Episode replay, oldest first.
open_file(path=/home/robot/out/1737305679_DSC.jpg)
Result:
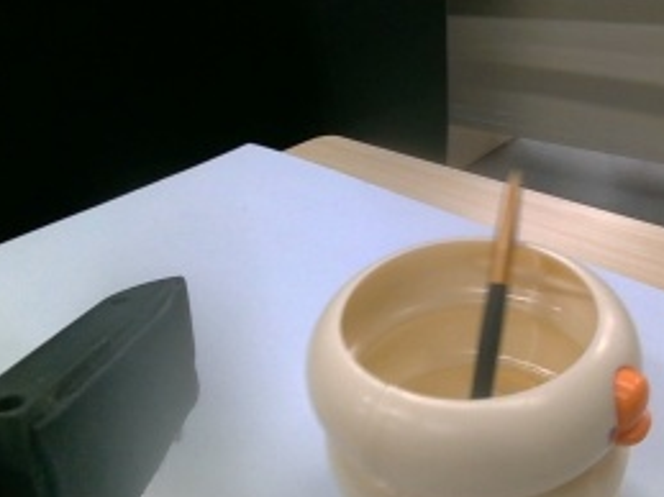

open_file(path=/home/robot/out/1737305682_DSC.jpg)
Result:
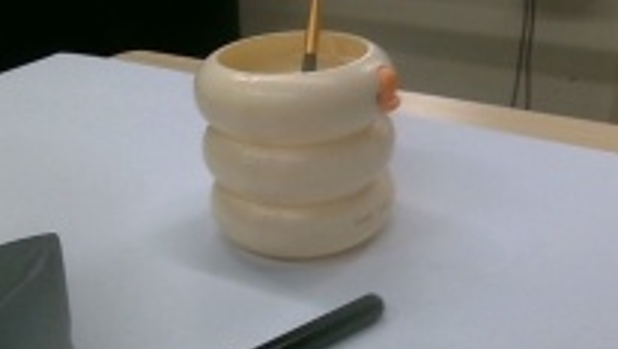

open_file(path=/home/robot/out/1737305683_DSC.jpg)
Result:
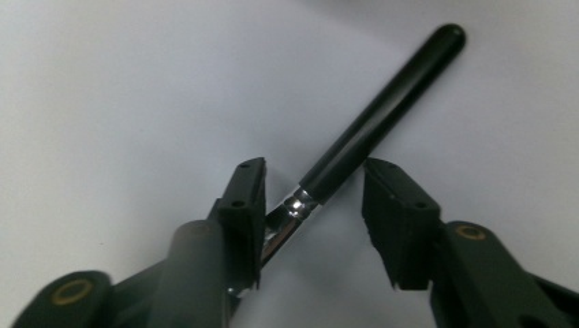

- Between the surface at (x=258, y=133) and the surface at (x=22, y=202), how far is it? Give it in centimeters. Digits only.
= 11.9
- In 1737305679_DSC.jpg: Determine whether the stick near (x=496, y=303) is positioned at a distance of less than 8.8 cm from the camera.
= nope
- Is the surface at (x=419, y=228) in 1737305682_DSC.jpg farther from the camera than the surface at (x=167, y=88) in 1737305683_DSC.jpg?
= yep
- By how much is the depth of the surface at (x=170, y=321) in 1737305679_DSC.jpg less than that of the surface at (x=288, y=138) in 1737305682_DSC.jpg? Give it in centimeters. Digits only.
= 21.8
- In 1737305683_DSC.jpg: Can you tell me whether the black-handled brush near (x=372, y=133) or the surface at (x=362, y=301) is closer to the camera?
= black-handled brush near (x=372, y=133)
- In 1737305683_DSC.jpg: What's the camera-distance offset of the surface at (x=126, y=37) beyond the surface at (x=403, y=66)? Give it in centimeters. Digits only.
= 2.1
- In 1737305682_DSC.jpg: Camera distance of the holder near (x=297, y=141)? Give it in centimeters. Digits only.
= 30.3
